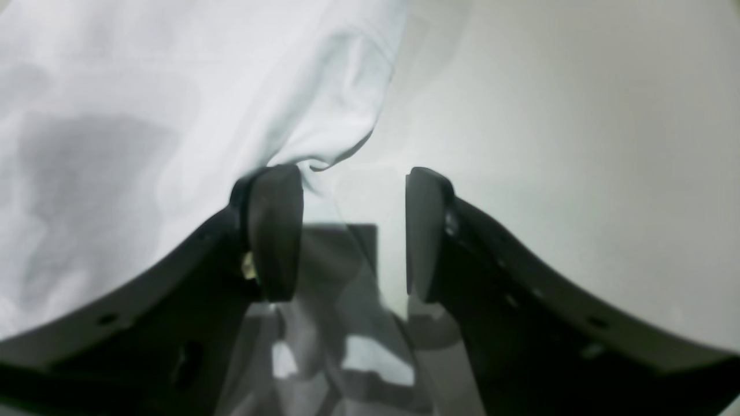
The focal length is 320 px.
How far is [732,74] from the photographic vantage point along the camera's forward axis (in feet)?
0.376

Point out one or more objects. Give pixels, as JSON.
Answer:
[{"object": "T-shirt", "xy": [145, 104]}]

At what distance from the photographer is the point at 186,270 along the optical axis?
6.7cm
